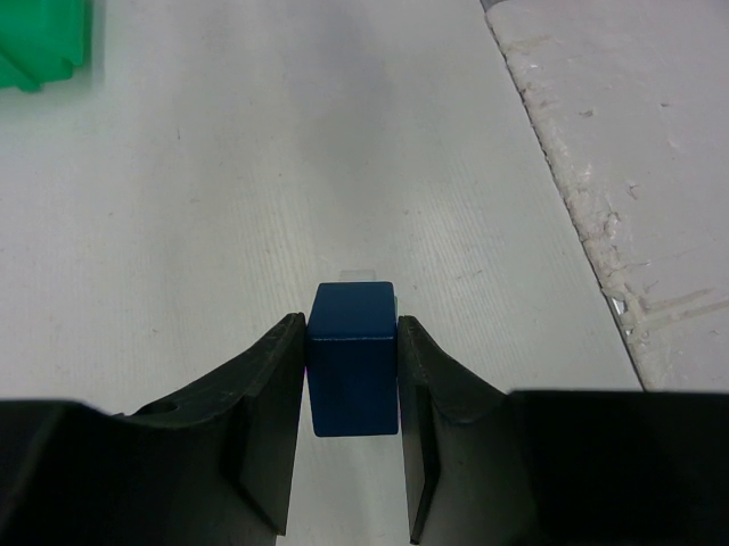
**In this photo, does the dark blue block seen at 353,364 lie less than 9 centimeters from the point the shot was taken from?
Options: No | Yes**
No

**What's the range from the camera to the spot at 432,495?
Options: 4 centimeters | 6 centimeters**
6 centimeters

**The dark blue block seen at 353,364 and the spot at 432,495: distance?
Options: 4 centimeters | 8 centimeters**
8 centimeters

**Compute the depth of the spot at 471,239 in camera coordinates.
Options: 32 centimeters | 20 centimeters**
32 centimeters

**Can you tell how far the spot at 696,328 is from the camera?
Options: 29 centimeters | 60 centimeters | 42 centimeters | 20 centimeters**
29 centimeters

